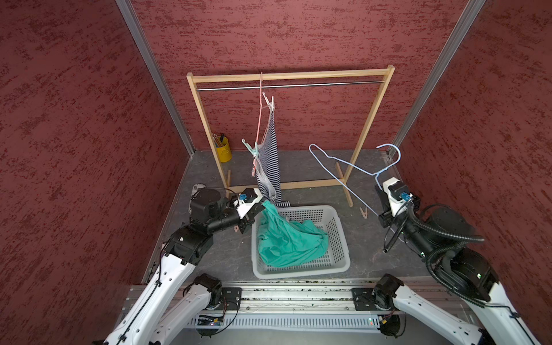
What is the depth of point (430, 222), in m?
0.40
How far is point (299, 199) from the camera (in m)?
1.03
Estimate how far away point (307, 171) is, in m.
1.15
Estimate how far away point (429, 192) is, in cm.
95.6
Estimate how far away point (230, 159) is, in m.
1.19
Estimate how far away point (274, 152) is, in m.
0.90
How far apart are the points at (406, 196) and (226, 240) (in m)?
0.72
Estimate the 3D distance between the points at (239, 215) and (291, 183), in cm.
48.4
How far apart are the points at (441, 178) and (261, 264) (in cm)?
82.6
